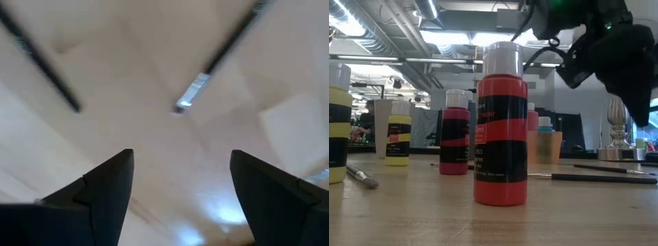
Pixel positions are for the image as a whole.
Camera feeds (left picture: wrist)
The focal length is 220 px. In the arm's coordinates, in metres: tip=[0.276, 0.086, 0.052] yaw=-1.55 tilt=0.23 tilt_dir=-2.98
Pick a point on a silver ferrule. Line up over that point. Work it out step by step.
Silver ferrule: pixel (196, 86)
Going straight down, the gripper lands at: (174, 97)
Error right in the picture ≈ 0.015 m
Error up in the picture ≈ 0.008 m
Picture right, in the arm's axes = (cos(yaw), sin(yaw)) = (cos(-1.55), sin(-1.55)) = (0.021, -1.000)
Picture up, in the arm's axes = (-sin(yaw), cos(yaw)) = (1.000, 0.021)
Move = error right × picture right + error up × picture up = 0.015 × (0.021, -1.000) + 0.008 × (1.000, 0.021) = (0.008, -0.015) m
Target = tip + move = (0.276, 0.086) + (0.008, -0.015) = (0.284, 0.071) m
Length of the move = √(0.008² + (-0.015)²) = 0.017 m
Lined up already (within 0.02 m)? 0.017 < 0.02, so yes
